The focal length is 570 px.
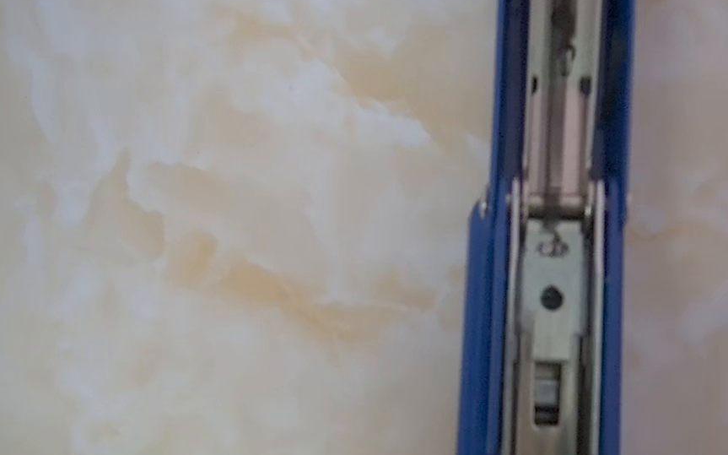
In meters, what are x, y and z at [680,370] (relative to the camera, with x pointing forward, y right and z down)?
(0.109, 0.067, 0.028)

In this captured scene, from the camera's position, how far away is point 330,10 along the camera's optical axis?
141mm

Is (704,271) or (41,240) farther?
(41,240)

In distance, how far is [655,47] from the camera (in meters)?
0.122

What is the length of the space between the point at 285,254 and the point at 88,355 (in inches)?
2.06

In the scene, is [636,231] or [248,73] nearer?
[636,231]

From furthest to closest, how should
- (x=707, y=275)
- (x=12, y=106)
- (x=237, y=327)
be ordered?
(x=12, y=106) > (x=237, y=327) > (x=707, y=275)

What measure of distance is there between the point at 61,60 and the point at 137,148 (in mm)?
28

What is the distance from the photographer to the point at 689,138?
11.7cm

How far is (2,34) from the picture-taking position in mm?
161

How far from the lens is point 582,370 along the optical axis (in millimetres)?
99

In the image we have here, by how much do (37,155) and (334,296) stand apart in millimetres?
79

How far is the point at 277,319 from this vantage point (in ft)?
0.434

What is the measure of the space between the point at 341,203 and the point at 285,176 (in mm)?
14

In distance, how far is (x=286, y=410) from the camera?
128 mm

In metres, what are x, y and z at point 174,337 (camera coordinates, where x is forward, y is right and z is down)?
(0.138, -0.043, 0.025)

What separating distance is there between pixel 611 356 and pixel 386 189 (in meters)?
0.059

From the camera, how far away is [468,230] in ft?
0.407

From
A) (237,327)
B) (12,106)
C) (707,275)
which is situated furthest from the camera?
(12,106)

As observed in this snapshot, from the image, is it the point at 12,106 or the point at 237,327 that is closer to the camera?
the point at 237,327

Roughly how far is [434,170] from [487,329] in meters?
0.036

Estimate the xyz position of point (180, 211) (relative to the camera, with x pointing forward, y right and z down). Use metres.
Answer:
(0.142, -0.041, -0.002)

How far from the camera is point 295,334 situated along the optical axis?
0.131 metres
